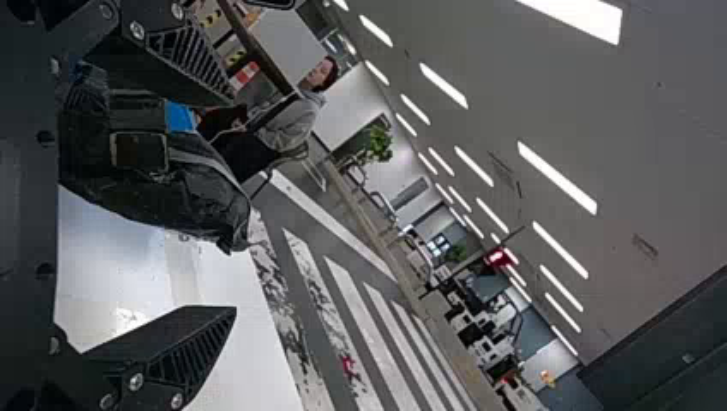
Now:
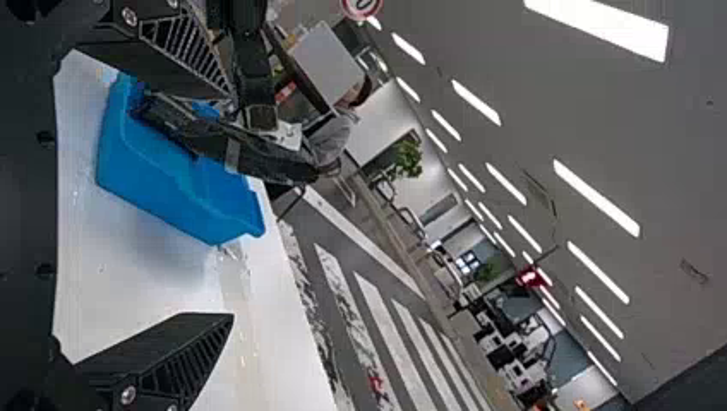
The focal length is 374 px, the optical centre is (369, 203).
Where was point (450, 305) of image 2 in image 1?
[421, 286]
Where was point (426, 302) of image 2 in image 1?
[398, 284]
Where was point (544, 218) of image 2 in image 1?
[510, 199]
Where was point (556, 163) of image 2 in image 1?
[520, 145]
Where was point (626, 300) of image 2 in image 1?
[586, 275]
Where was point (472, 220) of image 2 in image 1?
[442, 203]
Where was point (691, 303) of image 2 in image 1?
[642, 276]
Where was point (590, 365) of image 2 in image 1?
[554, 338]
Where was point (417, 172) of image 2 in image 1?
[387, 156]
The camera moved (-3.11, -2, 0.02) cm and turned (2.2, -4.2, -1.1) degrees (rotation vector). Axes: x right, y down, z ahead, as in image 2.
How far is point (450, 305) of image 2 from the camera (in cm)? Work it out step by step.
In image 1: (421, 286)
Lens distortion: small
Corrected for the turn = (421, 286) rotated by (-2.2, 4.2, 1.1) degrees = (448, 304)
Disparity in x = 448 − 450 = -2 px, too small to triangulate
Estimated depth ≈ 711.9 cm
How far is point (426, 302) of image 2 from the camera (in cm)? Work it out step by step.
In image 1: (398, 284)
Lens distortion: small
Corrected for the turn = (398, 284) rotated by (-2.2, 4.2, 1.1) degrees = (424, 301)
Disparity in x = 424 − 426 = -2 px, too small to triangulate
Estimated depth ≈ 659.4 cm
